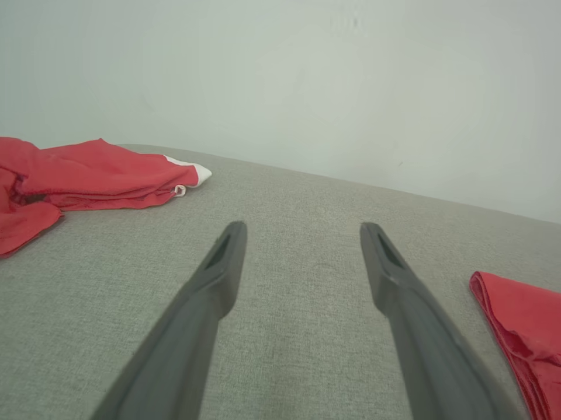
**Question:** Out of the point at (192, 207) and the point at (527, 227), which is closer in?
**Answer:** The point at (192, 207)

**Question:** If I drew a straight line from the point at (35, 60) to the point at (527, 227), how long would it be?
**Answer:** 985 mm

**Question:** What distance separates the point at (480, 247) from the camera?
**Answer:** 338 mm

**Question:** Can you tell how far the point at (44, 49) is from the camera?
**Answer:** 580 mm

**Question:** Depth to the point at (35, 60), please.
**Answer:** 591 mm

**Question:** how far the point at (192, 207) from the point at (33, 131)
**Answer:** 622 mm

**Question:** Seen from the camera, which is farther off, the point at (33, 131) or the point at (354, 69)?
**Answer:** The point at (33, 131)

